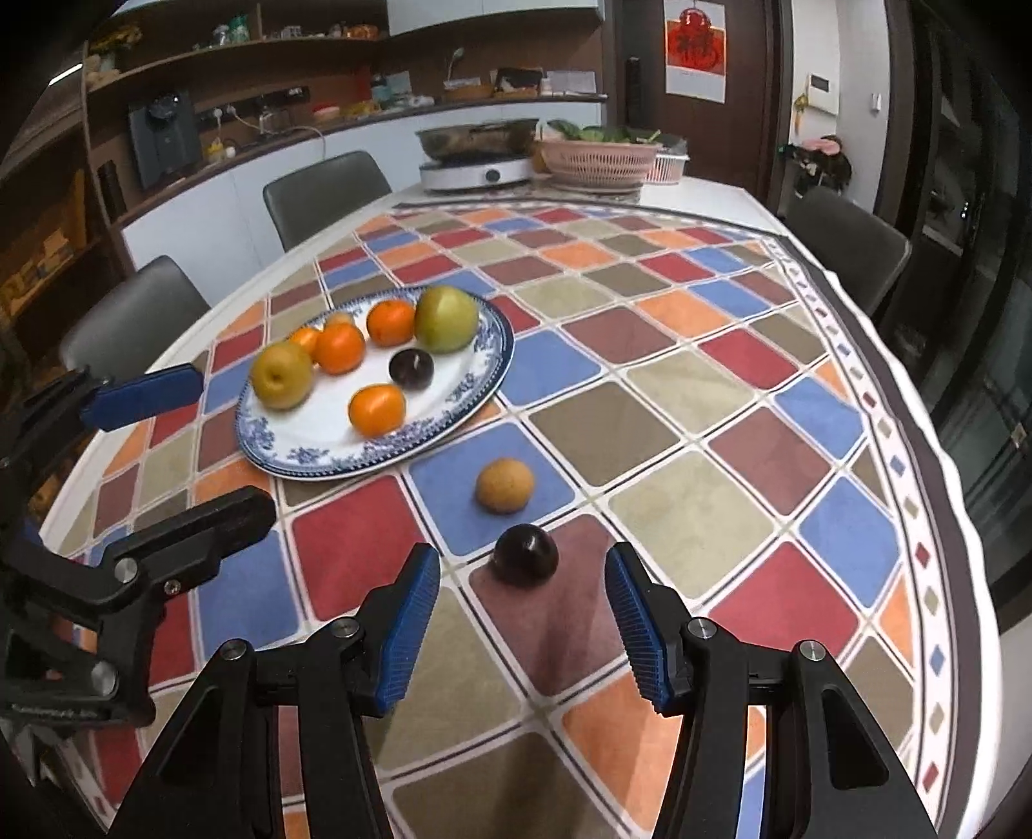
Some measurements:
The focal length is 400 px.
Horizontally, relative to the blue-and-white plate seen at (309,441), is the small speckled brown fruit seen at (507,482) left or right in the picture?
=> right
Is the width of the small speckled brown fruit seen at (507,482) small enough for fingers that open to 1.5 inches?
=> yes
